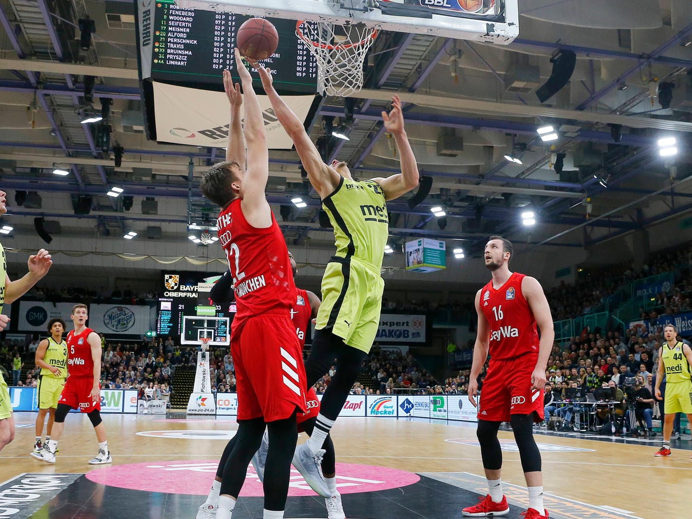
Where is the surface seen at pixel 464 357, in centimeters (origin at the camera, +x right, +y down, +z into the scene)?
(709, 591, 3874)

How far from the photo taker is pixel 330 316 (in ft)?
13.4

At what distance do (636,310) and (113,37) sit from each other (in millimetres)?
22709

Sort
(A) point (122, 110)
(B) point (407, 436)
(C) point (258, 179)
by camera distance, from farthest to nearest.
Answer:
(A) point (122, 110) → (B) point (407, 436) → (C) point (258, 179)

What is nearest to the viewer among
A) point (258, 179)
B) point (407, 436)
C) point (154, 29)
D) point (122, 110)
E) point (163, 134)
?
point (258, 179)

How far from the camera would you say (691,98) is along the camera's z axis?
1625cm

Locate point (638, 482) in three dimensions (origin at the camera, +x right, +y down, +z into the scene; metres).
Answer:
(3.04, 2.32, 6.78)

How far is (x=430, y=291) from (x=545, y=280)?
7.65 metres

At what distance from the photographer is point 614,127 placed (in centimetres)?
1798

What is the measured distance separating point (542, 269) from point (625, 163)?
54.2ft

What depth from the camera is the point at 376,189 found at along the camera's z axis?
14.8ft

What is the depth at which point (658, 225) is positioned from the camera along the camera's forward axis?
29715 millimetres

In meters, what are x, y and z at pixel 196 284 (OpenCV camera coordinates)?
(-8.22, 1.35, 34.75)

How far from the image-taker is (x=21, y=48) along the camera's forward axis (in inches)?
546

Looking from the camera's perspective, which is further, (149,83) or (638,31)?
(638,31)

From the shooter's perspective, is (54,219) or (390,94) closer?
(390,94)

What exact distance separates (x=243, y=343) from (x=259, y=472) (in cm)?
198

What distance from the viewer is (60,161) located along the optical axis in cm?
2012

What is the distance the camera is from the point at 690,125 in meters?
17.8

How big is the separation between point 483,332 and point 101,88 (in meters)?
13.7

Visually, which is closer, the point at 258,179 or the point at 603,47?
the point at 258,179

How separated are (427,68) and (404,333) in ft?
84.0

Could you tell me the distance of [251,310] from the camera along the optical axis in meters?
3.32
